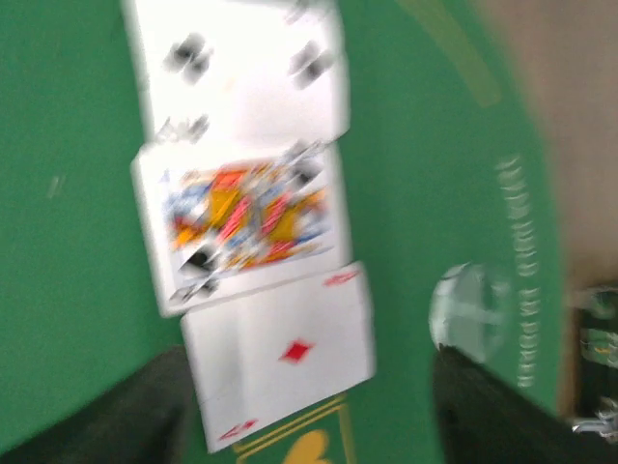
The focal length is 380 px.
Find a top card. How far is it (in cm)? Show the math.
Pixel: (238, 219)
Endpoints: (145, 233), (342, 193)
Apparent span = √((342 - 145)² + (233 - 193)²) = 201 px
Real span ≈ 9.0 cm
Depth = focal length · real span / apparent span = 380 · 9.0 / 201 = 17.0 cm
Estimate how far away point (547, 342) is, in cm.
28.3
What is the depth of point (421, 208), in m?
0.211
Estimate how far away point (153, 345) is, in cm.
14.2
